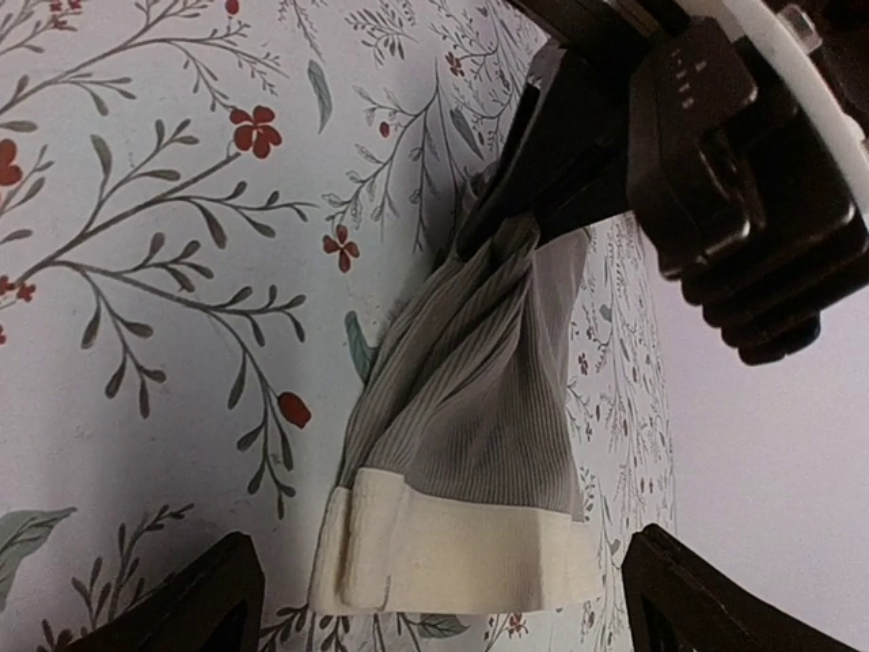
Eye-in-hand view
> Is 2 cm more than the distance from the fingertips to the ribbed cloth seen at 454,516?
Nope
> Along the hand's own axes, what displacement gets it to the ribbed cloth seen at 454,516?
Right by 0.4 cm, then down by 2.4 cm, then forward by 3.4 cm
